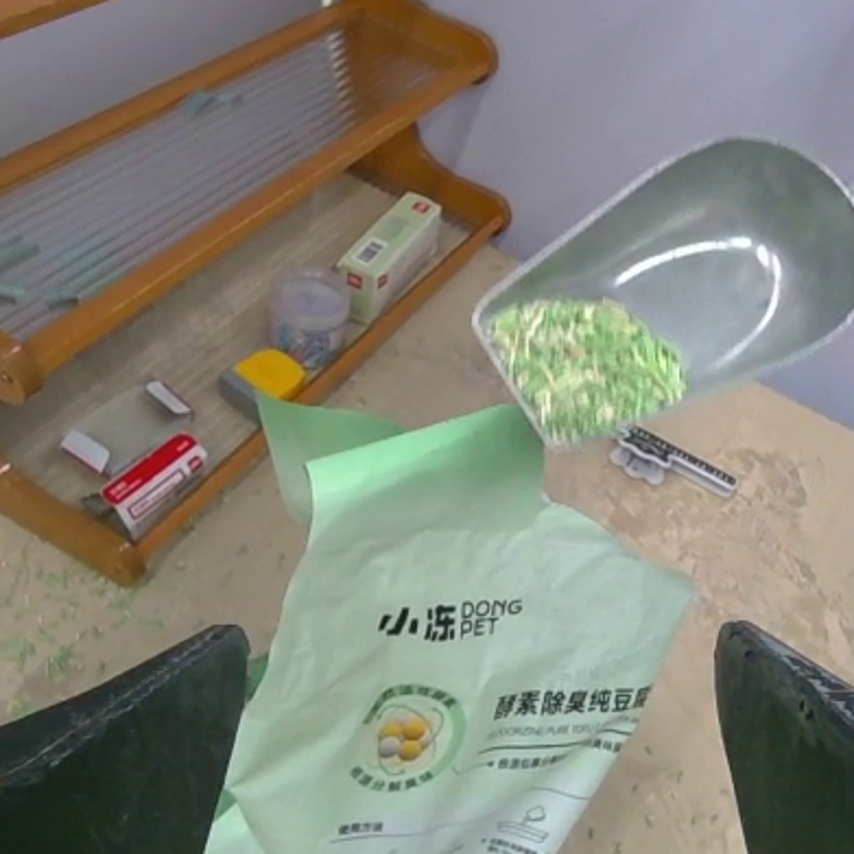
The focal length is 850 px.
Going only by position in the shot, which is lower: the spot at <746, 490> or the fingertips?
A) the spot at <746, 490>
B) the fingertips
B) the fingertips
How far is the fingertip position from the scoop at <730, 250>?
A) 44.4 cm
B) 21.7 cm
B) 21.7 cm
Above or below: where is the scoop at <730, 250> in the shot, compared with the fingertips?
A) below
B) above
B) above
